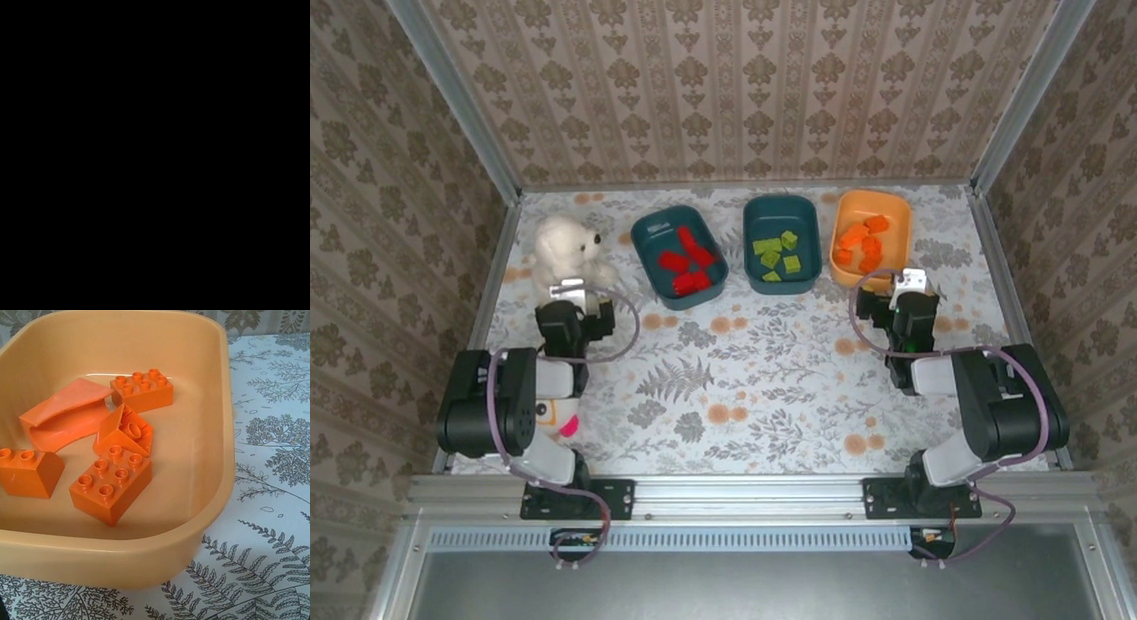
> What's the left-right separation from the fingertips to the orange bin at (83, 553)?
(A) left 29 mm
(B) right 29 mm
(A)
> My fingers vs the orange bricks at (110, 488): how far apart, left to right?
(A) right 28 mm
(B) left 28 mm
(B)
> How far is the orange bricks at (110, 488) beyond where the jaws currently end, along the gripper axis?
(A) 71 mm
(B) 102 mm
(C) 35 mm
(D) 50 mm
(B)
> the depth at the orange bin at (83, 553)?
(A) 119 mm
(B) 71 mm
(A)
